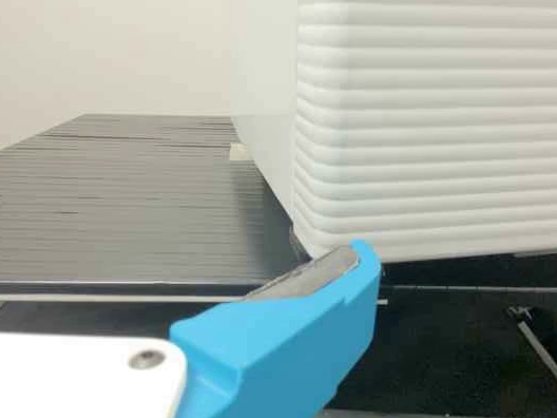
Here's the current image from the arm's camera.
Input: depth from camera for point (71, 15)
Measure in cm. Answer in a sentence.
Output: The distance from the camera to point (71, 15) is 56.9 cm.
Input: So how far is point (116, 18) from point (107, 30), in cm? Answer in a sentence.
Output: From point (116, 18) to point (107, 30) it is 1.8 cm.
Input: camera to point (116, 18) distance pls
Measure in cm. Answer in a sentence.
Output: Along the camera's viewing axis, point (116, 18) is 56.8 cm out.
Input: Tell me the distance between the camera and point (126, 21). Measure in cm. Answer in a sentence.
Output: The camera is separated from point (126, 21) by 57.0 cm.
